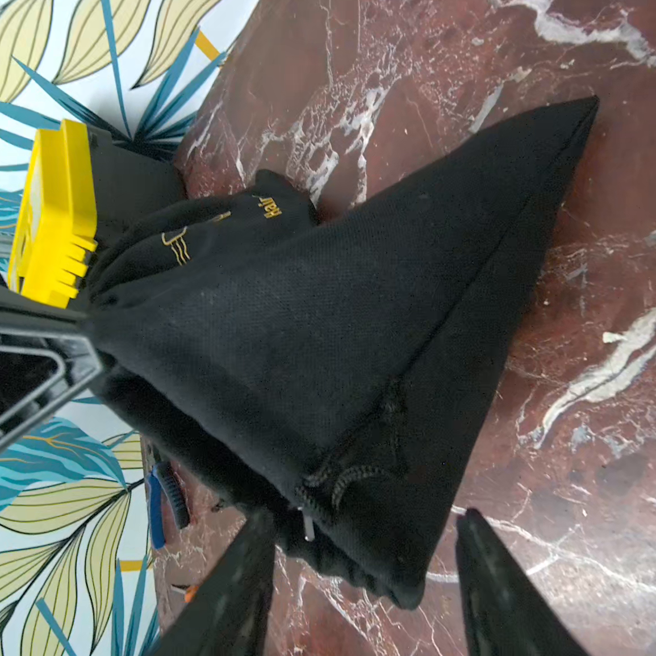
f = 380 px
[INFO] left-right and up-down from the gripper axis to the black pouch at (x=328, y=328) (cm; positive means right and up): (-1, +2)
[INFO] the black pouch at (x=328, y=328) depth along approach from the jaw tips (cm): 5
